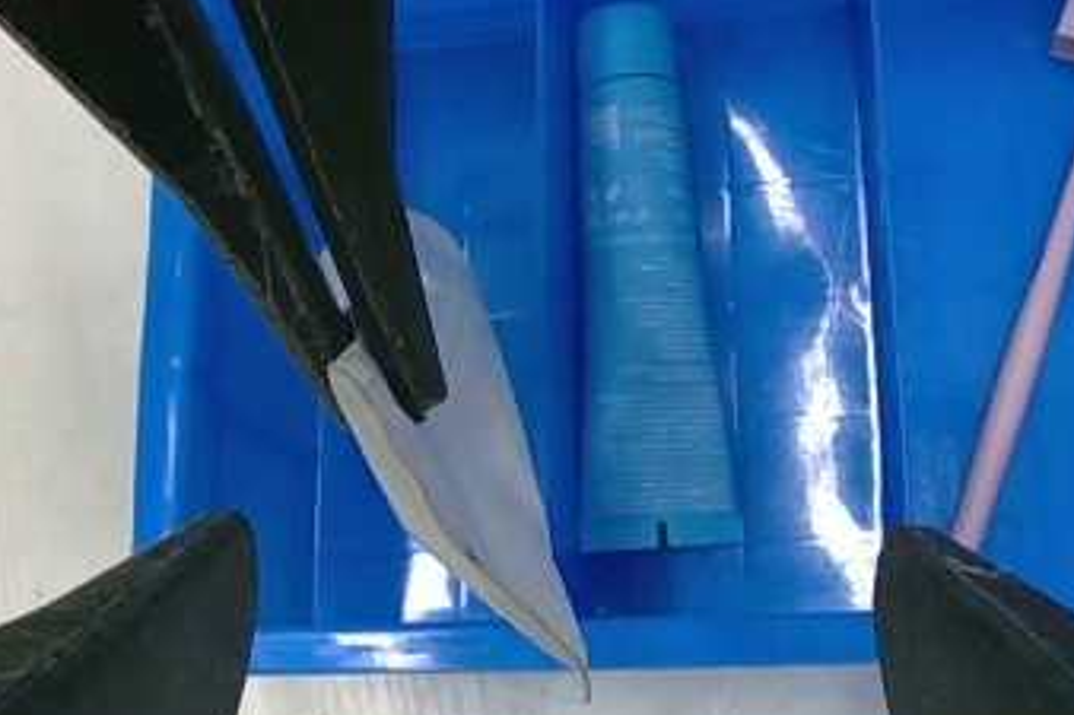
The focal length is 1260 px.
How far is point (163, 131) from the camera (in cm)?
11.7
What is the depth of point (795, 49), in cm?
35.9
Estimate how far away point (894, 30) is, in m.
0.35
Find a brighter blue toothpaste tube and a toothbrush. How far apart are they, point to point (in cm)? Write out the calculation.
Brighter blue toothpaste tube: pixel (652, 278), depth ≈ 32.8 cm
Toothbrush: pixel (1053, 258), depth ≈ 32.6 cm
Difference across the image ≈ 10.5 cm
Depth difference = 32.8 - 32.6 = 0.2 cm
Total distance = sqrt(difference across the image^2 + depth difference^2) = sqrt(10.5^2 + 0.2^2) = 10.5 cm
